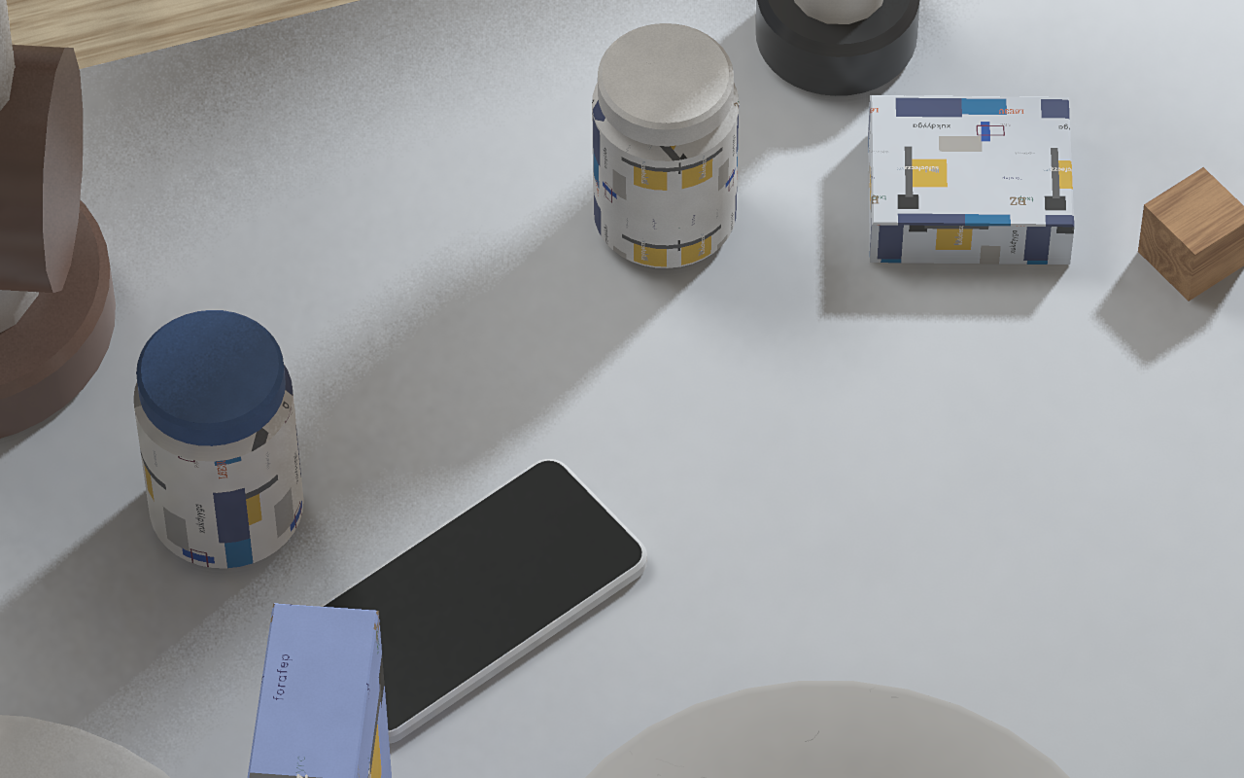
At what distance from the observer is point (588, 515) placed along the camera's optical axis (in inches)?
83.19

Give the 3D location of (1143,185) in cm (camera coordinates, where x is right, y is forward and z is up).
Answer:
(22.6, 222.1, 8.8)

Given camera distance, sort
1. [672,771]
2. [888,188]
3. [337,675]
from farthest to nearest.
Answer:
1. [888,188]
2. [672,771]
3. [337,675]

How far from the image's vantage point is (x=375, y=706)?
1.917 meters

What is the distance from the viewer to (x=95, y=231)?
2167 mm

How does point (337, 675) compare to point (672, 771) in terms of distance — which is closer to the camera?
point (337, 675)

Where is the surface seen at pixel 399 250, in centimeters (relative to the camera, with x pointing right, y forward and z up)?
(-9.6, 220.3, 6.0)

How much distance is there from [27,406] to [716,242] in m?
0.302

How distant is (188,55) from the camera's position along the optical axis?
226.5 cm

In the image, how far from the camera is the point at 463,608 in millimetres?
2087

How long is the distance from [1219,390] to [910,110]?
0.183m

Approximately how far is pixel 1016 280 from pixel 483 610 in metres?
0.284

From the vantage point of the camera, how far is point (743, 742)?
2.040m

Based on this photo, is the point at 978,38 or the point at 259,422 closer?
the point at 259,422

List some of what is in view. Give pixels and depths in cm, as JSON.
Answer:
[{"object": "box", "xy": [970, 180], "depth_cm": 218.7}]

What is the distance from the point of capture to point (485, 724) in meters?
2.065

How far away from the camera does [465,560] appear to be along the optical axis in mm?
2101

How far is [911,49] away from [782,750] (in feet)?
1.201
